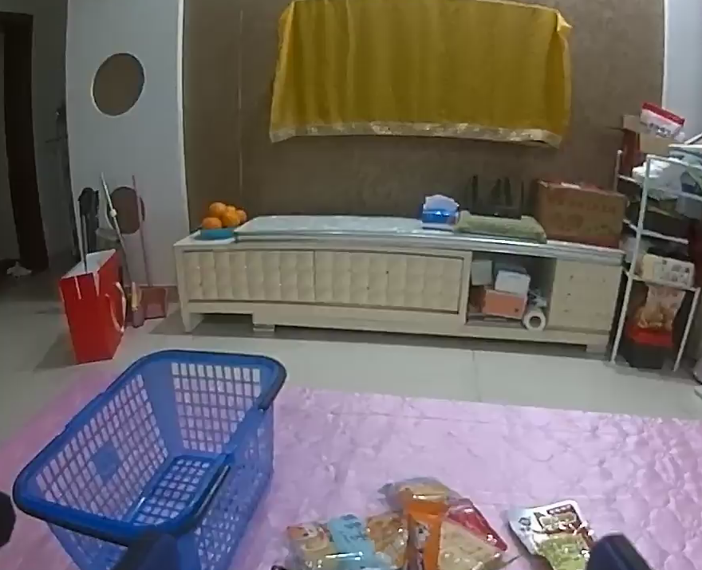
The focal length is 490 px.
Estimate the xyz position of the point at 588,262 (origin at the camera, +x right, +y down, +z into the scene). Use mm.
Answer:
(858, -114, 1646)

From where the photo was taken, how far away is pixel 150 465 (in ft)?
1.624

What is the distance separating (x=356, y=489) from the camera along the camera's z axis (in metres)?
0.486

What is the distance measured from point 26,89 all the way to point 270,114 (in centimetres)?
244.6

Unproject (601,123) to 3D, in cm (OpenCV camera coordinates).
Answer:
(101.7, -73.2, 179.3)

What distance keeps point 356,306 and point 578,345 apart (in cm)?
90.2

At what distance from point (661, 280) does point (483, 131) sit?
2.879 ft

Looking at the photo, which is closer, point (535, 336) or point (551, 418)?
point (551, 418)

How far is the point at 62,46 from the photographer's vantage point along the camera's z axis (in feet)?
9.206

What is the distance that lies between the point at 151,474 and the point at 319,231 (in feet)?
4.507

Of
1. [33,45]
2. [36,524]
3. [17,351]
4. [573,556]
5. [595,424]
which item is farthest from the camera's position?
[33,45]

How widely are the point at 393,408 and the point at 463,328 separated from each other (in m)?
1.218

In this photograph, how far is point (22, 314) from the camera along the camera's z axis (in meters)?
2.356

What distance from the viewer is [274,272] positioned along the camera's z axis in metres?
1.854

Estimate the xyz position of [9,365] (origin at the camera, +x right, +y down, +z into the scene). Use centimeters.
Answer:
(-151.4, 25.9, 176.4)

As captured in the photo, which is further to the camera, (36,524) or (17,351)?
(17,351)

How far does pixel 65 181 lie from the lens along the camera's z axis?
318.3 cm

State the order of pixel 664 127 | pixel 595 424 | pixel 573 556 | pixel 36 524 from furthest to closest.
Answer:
pixel 664 127 > pixel 595 424 > pixel 36 524 > pixel 573 556

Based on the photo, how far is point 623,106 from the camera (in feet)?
5.731

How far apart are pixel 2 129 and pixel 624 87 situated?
405.5 centimetres

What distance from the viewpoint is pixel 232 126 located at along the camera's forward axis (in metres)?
2.079

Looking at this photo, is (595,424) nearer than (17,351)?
Yes

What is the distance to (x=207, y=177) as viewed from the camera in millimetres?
2176
